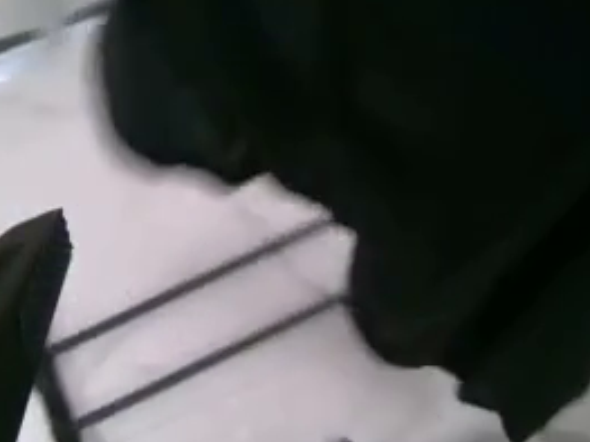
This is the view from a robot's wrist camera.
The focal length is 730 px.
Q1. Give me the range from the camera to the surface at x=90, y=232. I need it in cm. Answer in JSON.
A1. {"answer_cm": 133}

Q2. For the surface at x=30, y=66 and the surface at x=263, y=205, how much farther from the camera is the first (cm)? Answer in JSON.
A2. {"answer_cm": 22}

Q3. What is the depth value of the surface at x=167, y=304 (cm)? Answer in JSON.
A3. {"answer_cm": 125}

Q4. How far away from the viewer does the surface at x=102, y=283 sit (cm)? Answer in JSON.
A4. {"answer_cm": 128}

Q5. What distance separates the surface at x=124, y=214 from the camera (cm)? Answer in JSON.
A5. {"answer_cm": 135}

